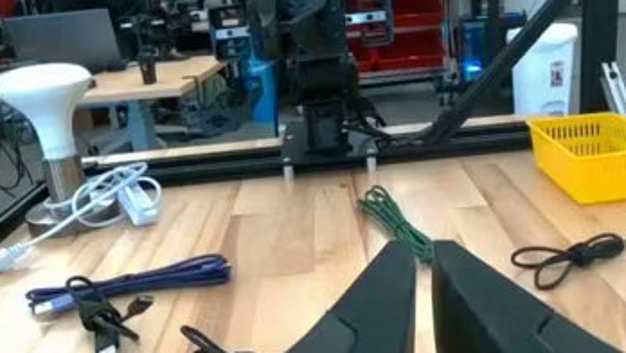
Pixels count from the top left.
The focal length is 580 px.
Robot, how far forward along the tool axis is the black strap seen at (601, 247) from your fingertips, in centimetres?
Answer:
34.2 cm
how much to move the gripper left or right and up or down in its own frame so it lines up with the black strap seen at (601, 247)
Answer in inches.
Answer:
7.2 in to the right, 6.8 in down
